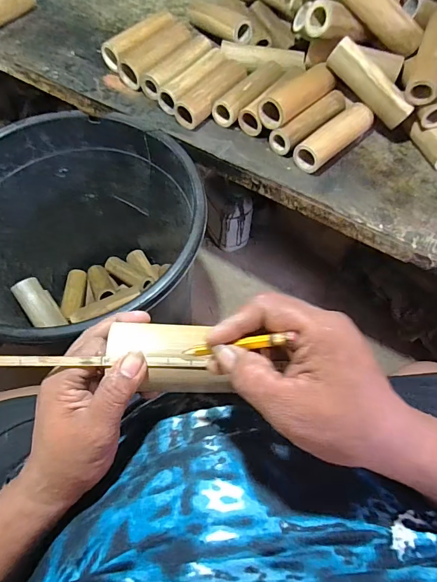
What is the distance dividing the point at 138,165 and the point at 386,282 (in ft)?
2.36

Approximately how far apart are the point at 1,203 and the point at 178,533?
789mm

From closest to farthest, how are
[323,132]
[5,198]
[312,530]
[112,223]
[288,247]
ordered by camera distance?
[312,530]
[323,132]
[5,198]
[112,223]
[288,247]

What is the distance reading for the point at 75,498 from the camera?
272 millimetres

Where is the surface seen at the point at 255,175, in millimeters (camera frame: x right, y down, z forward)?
(68, -216, 699)

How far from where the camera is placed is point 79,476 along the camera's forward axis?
10.18 inches

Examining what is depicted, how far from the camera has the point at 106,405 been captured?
25.6 cm

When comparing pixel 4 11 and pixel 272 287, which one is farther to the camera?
pixel 272 287

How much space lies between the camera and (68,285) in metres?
1.03

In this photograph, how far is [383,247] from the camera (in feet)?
2.18

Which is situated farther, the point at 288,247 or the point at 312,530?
the point at 288,247

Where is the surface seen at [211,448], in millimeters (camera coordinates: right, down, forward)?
(-5, 116, 276)

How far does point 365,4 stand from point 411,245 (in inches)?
16.72

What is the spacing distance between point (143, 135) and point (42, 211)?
31.9cm

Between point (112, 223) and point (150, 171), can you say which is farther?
point (112, 223)

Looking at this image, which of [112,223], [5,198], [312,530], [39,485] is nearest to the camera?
[312,530]

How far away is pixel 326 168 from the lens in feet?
2.32

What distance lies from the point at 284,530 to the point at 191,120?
0.69 metres

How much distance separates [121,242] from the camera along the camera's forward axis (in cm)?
108.5

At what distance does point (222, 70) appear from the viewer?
76.8cm

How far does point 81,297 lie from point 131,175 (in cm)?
36.9

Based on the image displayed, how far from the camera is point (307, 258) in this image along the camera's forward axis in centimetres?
114.7

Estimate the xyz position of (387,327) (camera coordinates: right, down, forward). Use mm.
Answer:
(480, 104, 1064)
